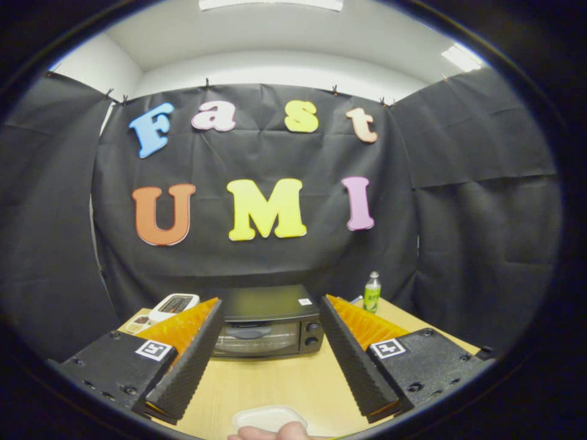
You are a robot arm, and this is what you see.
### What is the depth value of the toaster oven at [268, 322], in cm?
41.1cm.

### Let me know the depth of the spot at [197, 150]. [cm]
77.5cm.

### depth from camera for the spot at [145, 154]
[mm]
696mm.

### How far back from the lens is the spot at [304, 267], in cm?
87.1cm.

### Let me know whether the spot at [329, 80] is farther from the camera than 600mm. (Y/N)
Y.

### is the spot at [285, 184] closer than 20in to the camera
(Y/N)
N.

